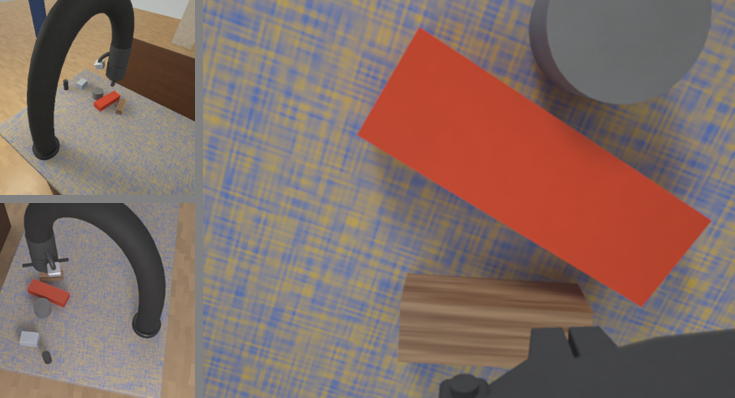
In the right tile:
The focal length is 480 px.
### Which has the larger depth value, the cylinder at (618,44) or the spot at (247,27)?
the spot at (247,27)

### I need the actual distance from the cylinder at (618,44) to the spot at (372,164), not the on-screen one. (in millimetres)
107mm

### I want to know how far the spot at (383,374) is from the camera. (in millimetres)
233mm

